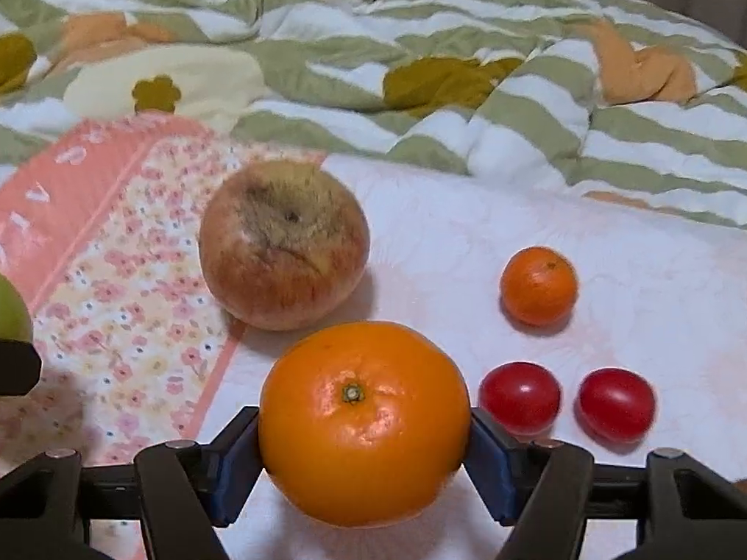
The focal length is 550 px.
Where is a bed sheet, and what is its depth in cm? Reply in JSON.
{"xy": [500, 218], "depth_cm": 29.2}
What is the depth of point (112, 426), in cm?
21.3
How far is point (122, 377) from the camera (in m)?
0.228
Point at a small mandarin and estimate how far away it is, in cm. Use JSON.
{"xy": [539, 286], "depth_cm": 23.2}
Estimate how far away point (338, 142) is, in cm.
62.6
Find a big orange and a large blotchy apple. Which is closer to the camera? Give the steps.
Big orange: at (364, 421), depth: about 11.5 cm
Large blotchy apple: at (285, 244), depth: about 20.3 cm
Depths: 11.5 < 20.3
Closer: big orange
